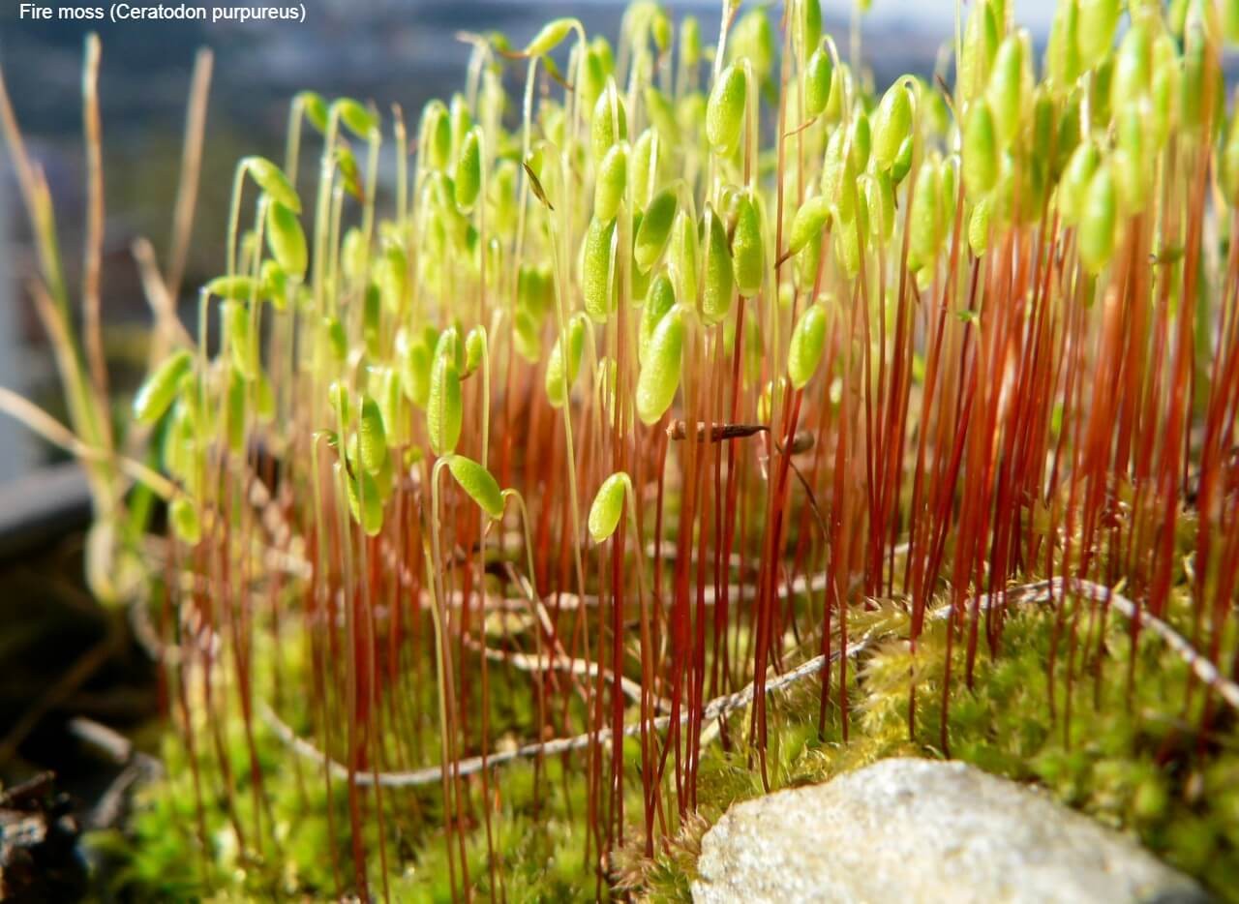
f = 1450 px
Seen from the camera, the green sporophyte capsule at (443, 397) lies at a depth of 3.5cm.
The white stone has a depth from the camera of 3.2cm.
